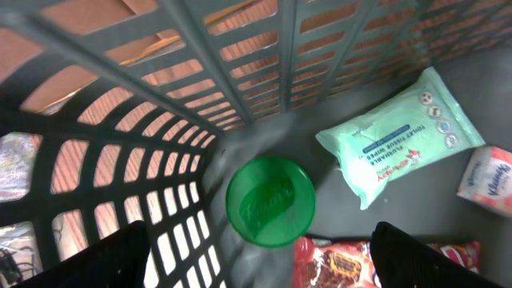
[request] If this photo were rotated 180 degrees, which side of the green lid at x=270, y=189 would the teal wipes packet at x=417, y=129 be on: right or left?
[reply] Left
[request] If the box drawn around the green lid at x=270, y=189 is expanded until it covers the teal wipes packet at x=417, y=129 too, which vertical edge of the box stays where it was, the left or right one?
[reply] Left
